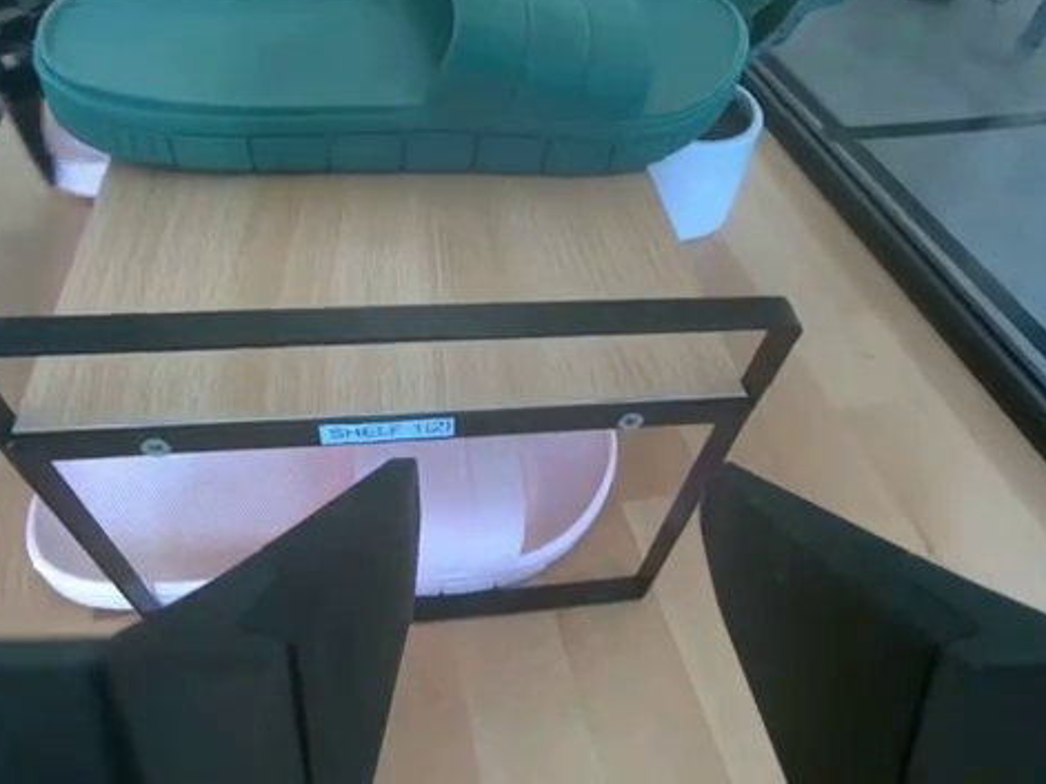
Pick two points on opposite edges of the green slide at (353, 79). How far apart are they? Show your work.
True span ≈ 24.4 cm
Edge pixels: (41, 79), (736, 79)
Span in pixels = 736 − 41 = 695 px
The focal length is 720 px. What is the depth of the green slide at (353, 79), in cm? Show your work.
Depth = focal length × true span / span in pixels = 720 × 24.4 / 695 = 25.3 cm
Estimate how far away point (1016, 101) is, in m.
2.41
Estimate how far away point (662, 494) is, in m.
0.35
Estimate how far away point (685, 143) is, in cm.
28.0
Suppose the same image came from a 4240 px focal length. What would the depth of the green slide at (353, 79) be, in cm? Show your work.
Depth = focal length × true span / span in pixels = 4240 × 24.4 / 695 = 148.9 cm
